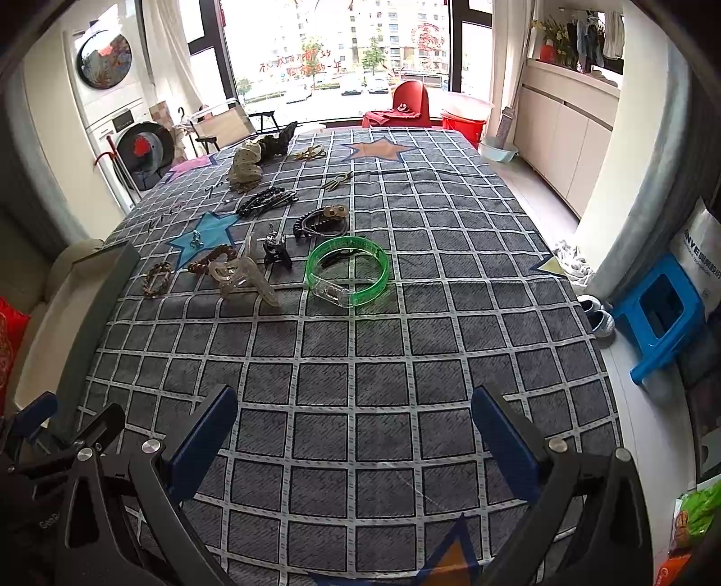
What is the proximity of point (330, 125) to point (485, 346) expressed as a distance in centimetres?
220.4

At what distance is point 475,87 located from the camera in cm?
142.4

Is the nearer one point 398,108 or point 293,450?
point 293,450

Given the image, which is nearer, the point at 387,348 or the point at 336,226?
the point at 387,348

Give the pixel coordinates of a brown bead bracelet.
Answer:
(212,262)

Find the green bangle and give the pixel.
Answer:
[347,271]

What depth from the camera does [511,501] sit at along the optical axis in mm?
129

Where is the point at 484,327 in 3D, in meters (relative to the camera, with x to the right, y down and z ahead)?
(0.111, 0.016, 0.215)

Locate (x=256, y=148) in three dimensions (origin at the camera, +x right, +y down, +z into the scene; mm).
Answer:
(-170, -280, 408)

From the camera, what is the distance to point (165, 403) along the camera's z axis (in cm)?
19.1

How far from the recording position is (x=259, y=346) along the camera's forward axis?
0.727 ft

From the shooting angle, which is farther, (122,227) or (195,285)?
(122,227)

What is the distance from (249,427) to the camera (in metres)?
0.180

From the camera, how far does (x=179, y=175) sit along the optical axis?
536 millimetres

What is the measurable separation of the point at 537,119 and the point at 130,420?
2.227 meters

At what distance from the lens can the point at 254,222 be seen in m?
0.335

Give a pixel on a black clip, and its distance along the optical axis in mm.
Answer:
(276,253), 270 mm

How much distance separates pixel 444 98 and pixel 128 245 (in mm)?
2084

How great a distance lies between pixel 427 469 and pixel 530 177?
2.060 metres

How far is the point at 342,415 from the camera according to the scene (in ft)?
0.598
